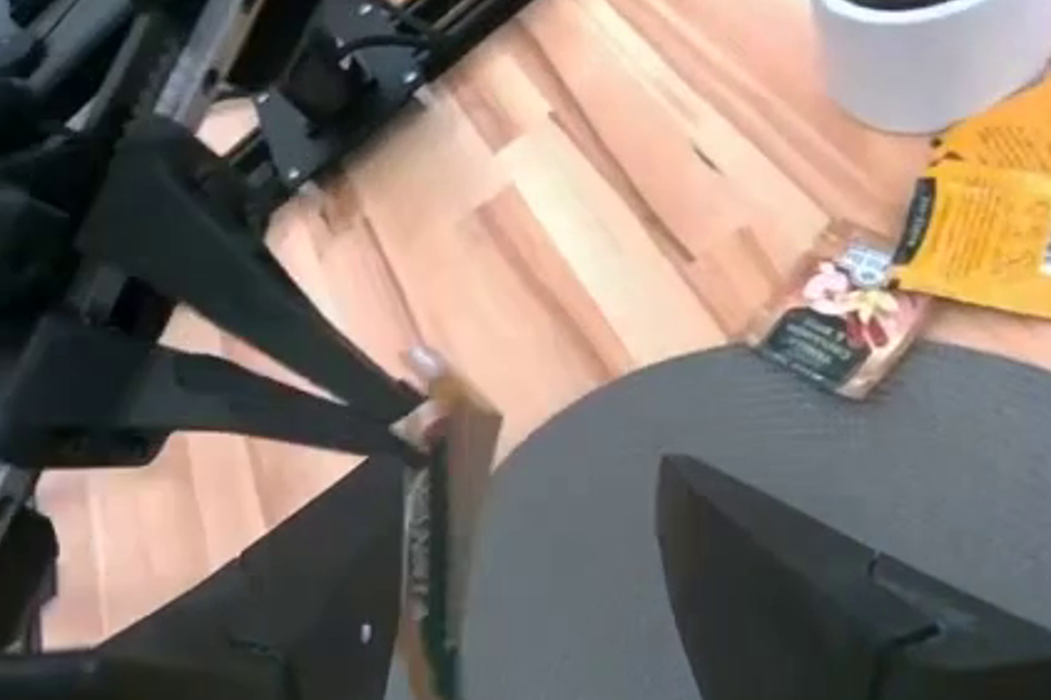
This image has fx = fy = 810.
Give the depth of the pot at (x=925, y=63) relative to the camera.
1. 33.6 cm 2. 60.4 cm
1
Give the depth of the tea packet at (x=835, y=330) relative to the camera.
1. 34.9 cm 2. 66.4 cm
1
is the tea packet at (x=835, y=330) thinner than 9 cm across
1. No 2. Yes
2
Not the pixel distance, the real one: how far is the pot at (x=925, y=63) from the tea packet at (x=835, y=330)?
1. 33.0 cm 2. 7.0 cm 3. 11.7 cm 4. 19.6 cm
3
